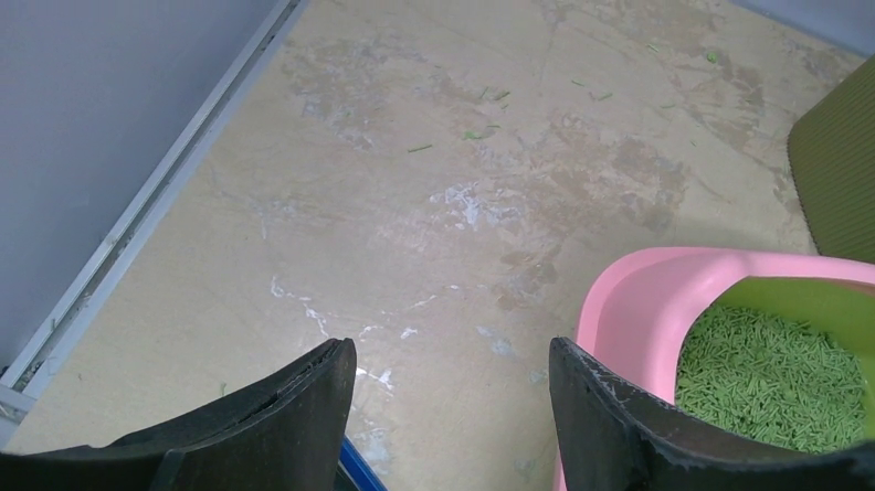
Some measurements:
sideways move to the litter box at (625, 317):
right 9.4 centimetres
the litter box ahead of fingertips along the gripper's pointing direction:
8.1 centimetres
